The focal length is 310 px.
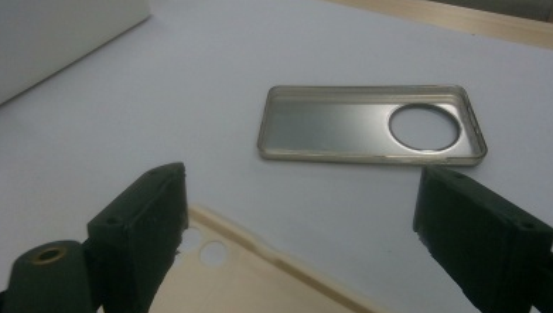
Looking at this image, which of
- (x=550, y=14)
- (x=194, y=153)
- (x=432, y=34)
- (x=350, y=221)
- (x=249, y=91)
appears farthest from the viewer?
(x=550, y=14)

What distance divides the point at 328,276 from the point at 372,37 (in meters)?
0.259

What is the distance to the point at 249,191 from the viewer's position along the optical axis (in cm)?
22.4

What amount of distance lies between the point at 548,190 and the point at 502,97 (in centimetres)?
9.3

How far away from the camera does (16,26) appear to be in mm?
285

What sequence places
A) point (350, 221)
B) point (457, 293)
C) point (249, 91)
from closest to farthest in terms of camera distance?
point (457, 293), point (350, 221), point (249, 91)

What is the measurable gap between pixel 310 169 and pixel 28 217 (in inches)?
8.38

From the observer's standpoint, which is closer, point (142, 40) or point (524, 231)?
point (524, 231)

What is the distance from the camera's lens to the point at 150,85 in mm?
310

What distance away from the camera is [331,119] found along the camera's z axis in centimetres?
26.1

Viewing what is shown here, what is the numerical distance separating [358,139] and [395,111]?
0.149ft

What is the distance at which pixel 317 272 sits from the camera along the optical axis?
183 mm

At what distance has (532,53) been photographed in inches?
11.50

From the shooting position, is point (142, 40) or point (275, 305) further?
point (142, 40)

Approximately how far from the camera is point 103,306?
2.55 inches

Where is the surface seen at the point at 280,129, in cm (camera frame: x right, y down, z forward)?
(0.4, -2.3, 25.9)

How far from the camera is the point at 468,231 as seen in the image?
0.076m

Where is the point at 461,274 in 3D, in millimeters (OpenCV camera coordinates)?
(47, 30, 78)

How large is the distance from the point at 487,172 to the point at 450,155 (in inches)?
1.01

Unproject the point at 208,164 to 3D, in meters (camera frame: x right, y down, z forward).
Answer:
(-0.053, 0.007, 0.242)

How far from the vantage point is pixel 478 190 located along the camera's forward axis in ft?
0.259

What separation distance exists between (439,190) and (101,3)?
38.7 cm

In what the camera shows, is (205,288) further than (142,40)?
No
